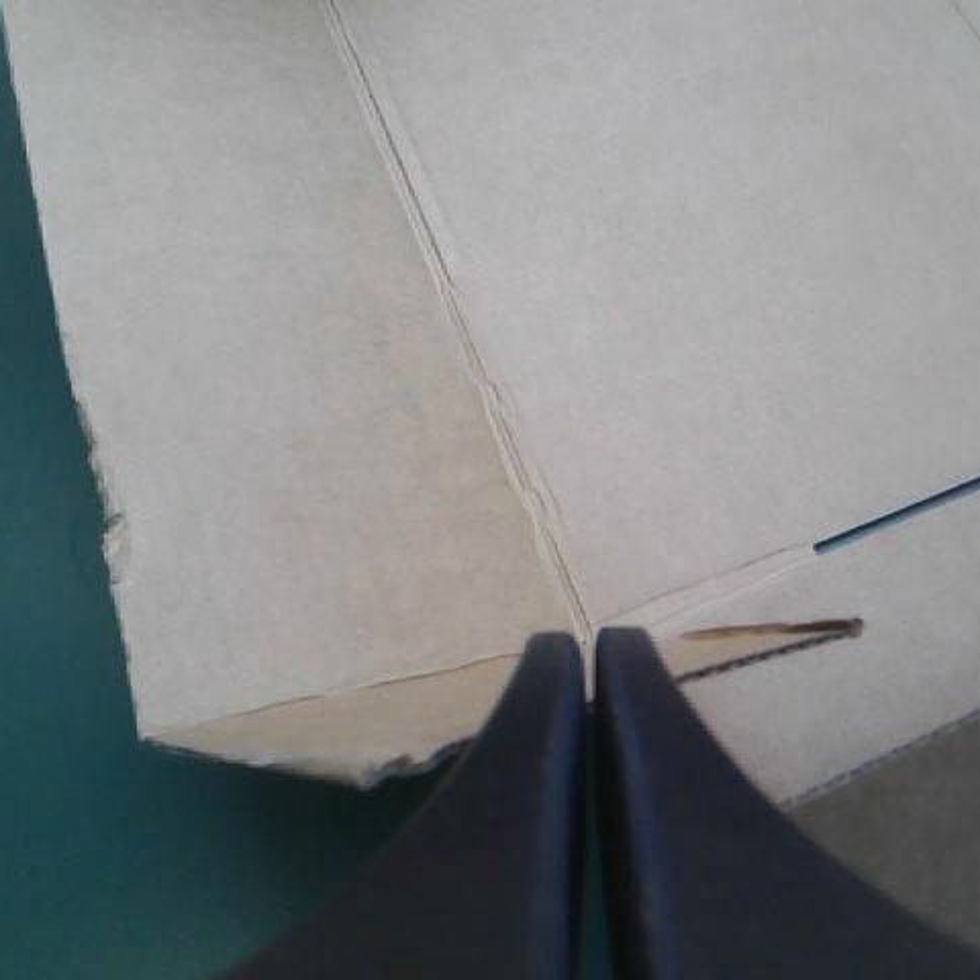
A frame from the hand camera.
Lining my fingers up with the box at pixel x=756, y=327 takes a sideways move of 5 cm right.
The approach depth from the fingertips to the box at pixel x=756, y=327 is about 17 cm.
